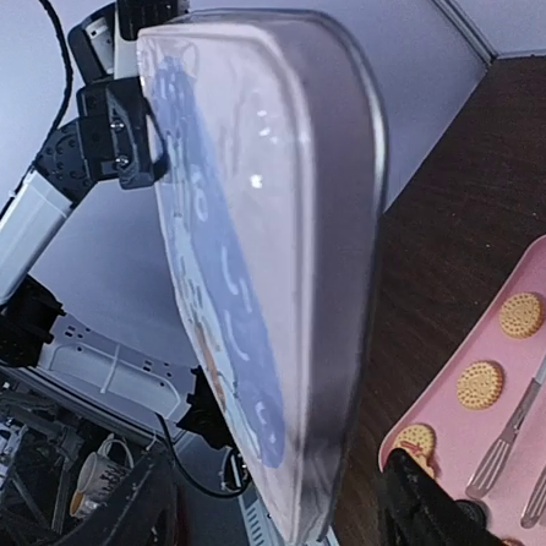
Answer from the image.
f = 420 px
Taking the lid as reference, does the golden cookie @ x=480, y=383 lie to the right or left of it in the picture?
right
compared to the lid, is the golden cookie farther from or closer to the camera?
farther
Does the lid need to move down or up in the image so that it reaches the golden cookie?
down
